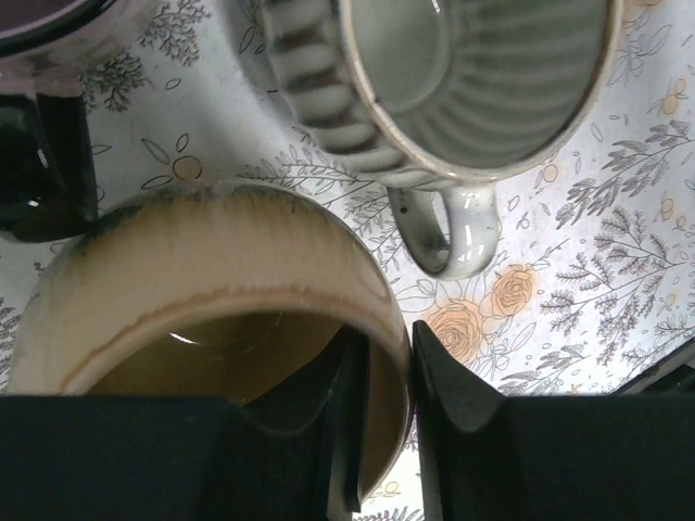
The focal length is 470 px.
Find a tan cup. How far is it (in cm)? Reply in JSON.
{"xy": [190, 303], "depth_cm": 8.5}
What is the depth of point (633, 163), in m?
0.261
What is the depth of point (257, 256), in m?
0.095
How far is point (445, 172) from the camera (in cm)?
12.5
